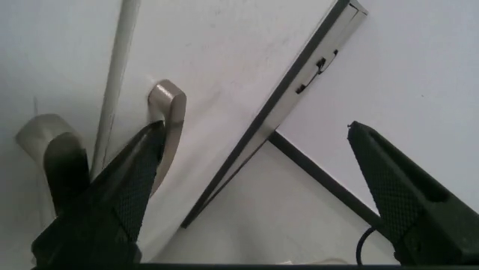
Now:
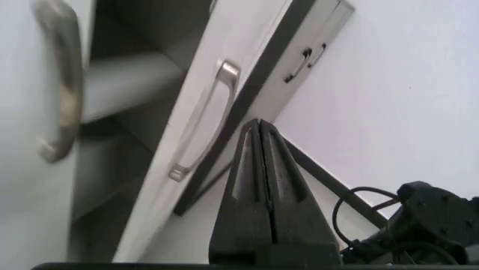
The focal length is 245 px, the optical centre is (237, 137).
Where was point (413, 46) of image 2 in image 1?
[427, 54]
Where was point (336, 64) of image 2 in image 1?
[345, 69]
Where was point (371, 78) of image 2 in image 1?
[381, 85]
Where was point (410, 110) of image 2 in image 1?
[420, 119]
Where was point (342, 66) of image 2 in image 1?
[352, 71]
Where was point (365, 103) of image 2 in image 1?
[374, 111]
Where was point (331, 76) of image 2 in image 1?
[339, 81]
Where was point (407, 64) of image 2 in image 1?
[420, 72]
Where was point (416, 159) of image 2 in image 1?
[424, 168]
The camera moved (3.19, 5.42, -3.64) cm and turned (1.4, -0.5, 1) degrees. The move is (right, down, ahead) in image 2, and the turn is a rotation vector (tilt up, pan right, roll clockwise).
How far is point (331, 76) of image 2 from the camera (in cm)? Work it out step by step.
Same point in image 1: (339, 81)
Lens distortion: small
With the camera's turn undone = (339, 81) rotated by (-1.4, 0.5, -1) degrees = (340, 85)
Disparity in x = 340 - 331 = 9 px, too small to triangulate
Depth ~ 118.4 cm
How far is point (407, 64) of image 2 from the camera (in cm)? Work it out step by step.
Same point in image 1: (420, 72)
Lens distortion: small
With the camera's turn undone = (420, 72) rotated by (-1.4, 0.5, -1) degrees = (421, 75)
Disparity in x = 421 - 407 = 14 px
Pixels from centre = 421 - 237 = 184 px
Depth = (focal length * move right - pixels from centre * move ahead) / disparity = (245 * 3.19 - 184 * (-3.64)) / 14 = (781.55 - (-669.76)) / 14 = 1451.31 / 14 = 103.7 cm
